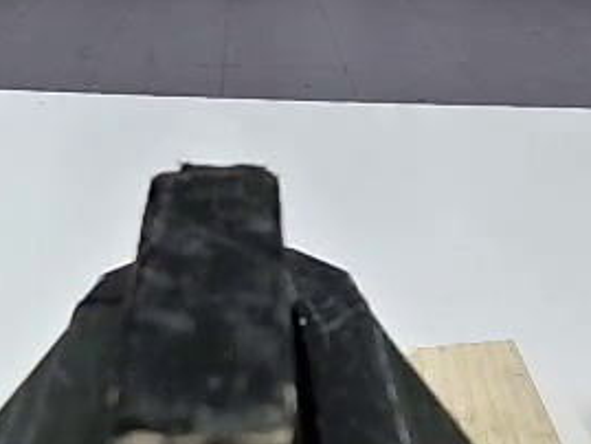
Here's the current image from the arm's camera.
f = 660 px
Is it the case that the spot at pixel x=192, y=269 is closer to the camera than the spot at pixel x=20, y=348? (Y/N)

Y.

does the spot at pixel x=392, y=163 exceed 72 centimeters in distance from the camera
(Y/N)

N.

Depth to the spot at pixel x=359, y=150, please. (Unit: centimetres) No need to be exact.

32 centimeters.

